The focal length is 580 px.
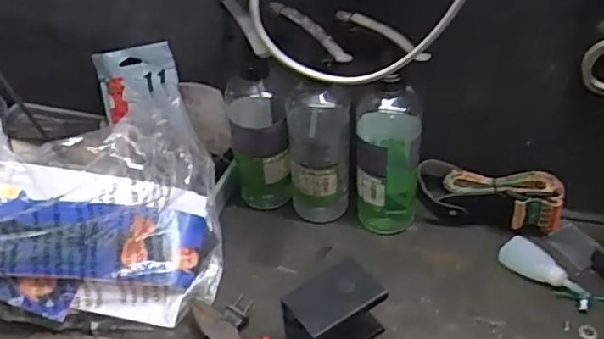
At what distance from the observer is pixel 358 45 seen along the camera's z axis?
0.520 metres

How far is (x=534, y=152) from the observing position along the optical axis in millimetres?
599

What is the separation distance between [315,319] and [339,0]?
1.046ft

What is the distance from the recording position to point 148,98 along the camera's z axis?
68.6cm

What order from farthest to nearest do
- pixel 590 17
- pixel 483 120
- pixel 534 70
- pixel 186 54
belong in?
pixel 186 54, pixel 483 120, pixel 534 70, pixel 590 17

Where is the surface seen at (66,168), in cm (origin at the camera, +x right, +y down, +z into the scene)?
(-25.7, -0.1, 62.7)

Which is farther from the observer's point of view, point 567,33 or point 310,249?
point 310,249

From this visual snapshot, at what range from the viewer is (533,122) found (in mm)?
577

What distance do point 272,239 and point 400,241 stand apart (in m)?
0.142

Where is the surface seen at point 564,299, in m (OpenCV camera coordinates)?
(0.253, 0.125, 0.554)

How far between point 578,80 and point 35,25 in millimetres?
595

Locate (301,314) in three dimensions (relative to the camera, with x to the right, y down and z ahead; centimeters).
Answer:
(0.0, 12.5, 49.6)

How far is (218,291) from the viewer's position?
1.922ft

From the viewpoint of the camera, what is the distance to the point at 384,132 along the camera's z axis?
0.608 metres

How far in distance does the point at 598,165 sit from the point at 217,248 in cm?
40.1

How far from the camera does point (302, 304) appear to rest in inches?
19.80

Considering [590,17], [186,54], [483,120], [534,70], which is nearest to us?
[590,17]

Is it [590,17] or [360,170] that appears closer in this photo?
[590,17]

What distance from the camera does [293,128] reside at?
611 millimetres

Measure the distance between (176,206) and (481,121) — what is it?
0.329 metres

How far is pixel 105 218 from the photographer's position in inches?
21.70

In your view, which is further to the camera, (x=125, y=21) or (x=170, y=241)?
(x=125, y=21)

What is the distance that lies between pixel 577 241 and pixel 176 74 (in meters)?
0.478
